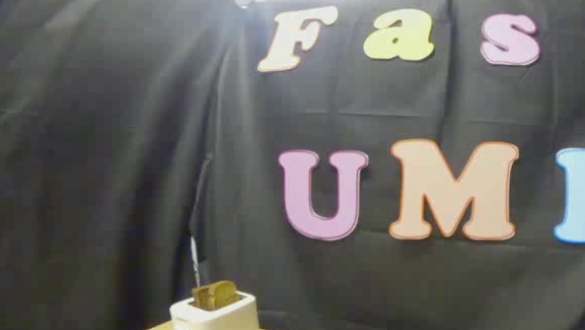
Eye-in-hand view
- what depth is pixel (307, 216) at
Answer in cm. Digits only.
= 99.6
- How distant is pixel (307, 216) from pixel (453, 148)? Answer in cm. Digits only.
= 48.2
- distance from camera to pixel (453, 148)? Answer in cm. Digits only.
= 81.0
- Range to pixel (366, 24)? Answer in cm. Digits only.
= 106.8
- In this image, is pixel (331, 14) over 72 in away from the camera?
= No
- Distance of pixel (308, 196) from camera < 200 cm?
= Yes
